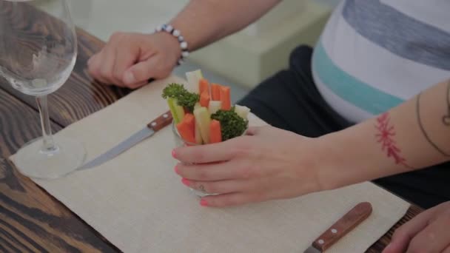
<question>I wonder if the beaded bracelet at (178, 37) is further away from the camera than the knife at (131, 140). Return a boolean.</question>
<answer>true</answer>
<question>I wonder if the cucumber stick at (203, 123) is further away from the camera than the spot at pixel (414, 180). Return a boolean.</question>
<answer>false</answer>
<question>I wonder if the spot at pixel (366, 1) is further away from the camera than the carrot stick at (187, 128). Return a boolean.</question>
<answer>true</answer>
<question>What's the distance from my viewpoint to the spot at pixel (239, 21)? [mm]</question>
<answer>1868 mm</answer>
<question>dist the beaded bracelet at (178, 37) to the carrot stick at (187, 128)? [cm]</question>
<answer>40.8 cm</answer>
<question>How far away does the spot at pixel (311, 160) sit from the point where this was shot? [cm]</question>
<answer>137.3 cm</answer>
